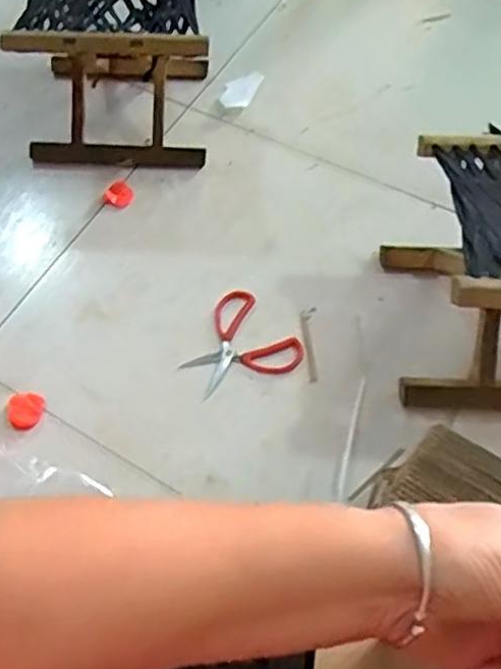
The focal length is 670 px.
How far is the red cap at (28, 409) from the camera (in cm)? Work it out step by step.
Edge pixels: (5, 410), (45, 410)
True size parallel to the image plane ≈ 5.3 cm
Size in pixels = 45 - 5 = 40 px
Depth = focal length · true size / size in pixels = 670 · 5.3 / 40 = 88.8 cm
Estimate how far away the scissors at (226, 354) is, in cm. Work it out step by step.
Edge pixels: (252, 293), (178, 370)
True size parallel to the image plane ≈ 14.9 cm
Size in pixels = √((252 - 178)² + (370 - 293)²) = 107 px
Depth = focal length · true size / size in pixels = 670 · 14.9 / 107 = 93.3 cm
